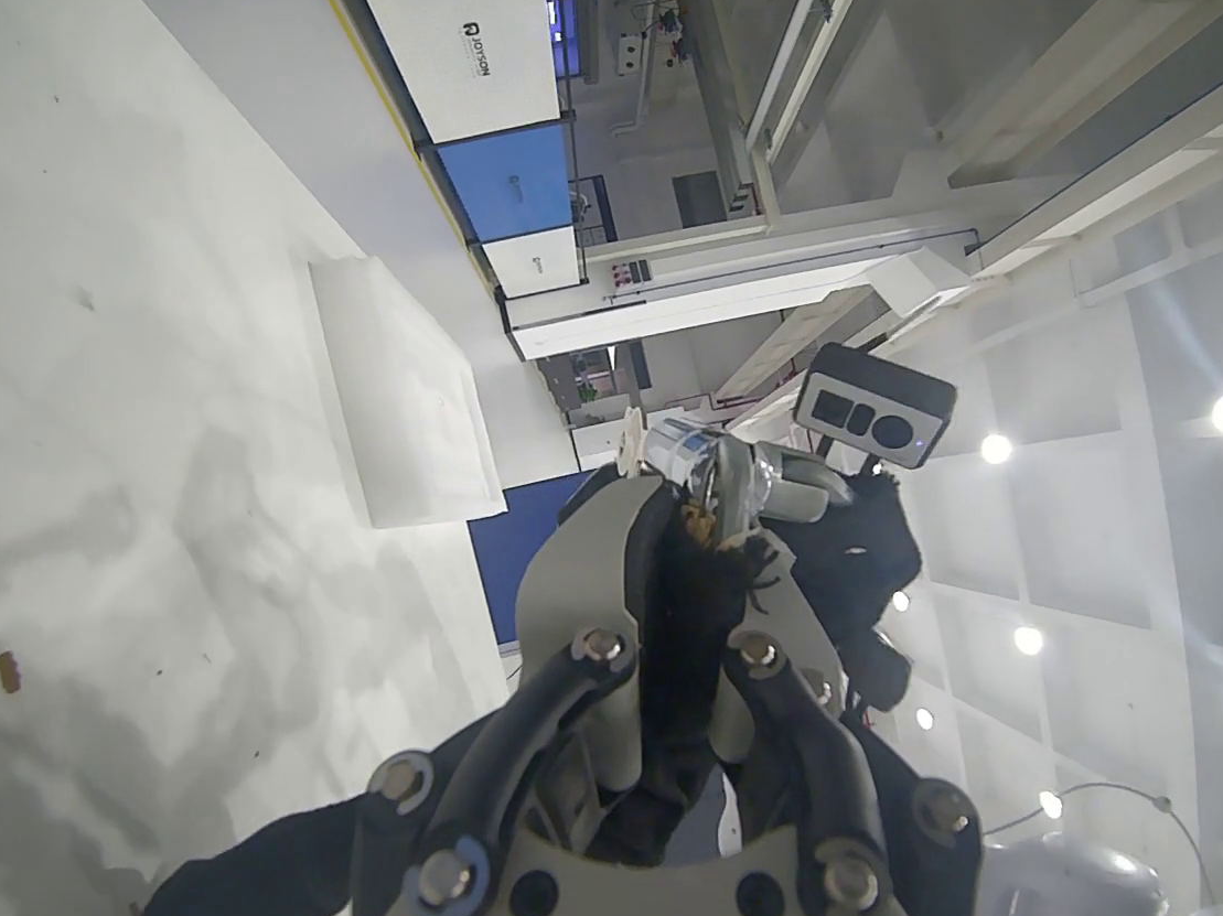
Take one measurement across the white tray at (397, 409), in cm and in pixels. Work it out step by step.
Physical size ≈ 20.6 cm
Edge pixels: (373, 257), (439, 522)
Apparent size = sqrt((439 - 373)^2 + (522 - 257)^2) = 273 px
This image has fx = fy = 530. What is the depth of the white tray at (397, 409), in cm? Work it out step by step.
Depth = focal length * physical size / apparent size = 530 * 20.6 / 273 = 40.0 cm
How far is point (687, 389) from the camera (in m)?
7.406
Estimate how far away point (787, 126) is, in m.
4.763
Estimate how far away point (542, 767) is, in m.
0.076
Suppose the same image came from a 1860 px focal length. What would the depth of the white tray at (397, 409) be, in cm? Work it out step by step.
Depth = focal length * physical size / apparent size = 1860 * 20.6 / 273 = 140.4 cm
